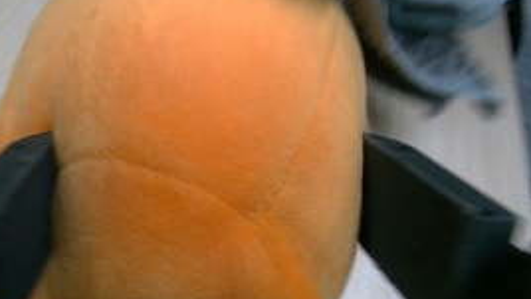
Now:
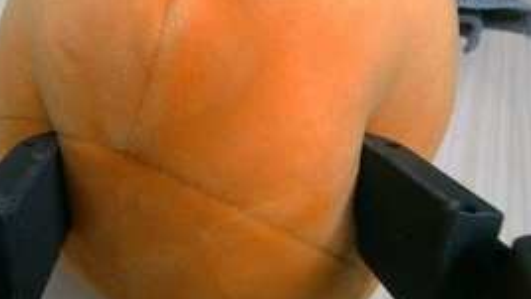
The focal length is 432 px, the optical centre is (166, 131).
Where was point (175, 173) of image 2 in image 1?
out of view
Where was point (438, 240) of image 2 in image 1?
on the gripper
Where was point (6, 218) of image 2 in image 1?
on the gripper
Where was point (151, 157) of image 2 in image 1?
out of view
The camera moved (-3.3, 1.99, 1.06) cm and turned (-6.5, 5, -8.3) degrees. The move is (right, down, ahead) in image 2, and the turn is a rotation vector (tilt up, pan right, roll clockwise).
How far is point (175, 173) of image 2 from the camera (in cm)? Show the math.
Match in image 1: out of view, so can't triangulate
Depth ≈ 7.7 cm
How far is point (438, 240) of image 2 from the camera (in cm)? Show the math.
Match in image 1: it moves with the camera, so can't triangulate
Depth ≈ 6.5 cm
